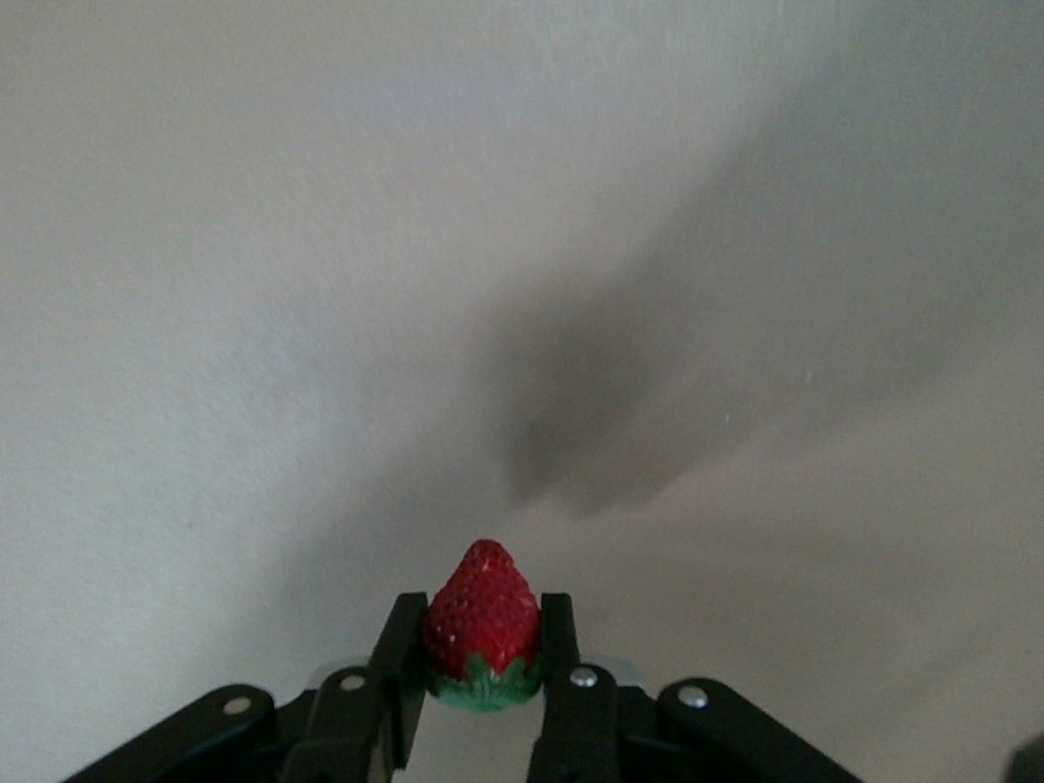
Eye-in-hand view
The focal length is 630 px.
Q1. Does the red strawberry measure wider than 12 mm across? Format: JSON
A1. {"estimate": true}

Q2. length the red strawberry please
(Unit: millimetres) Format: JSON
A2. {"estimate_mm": 38}

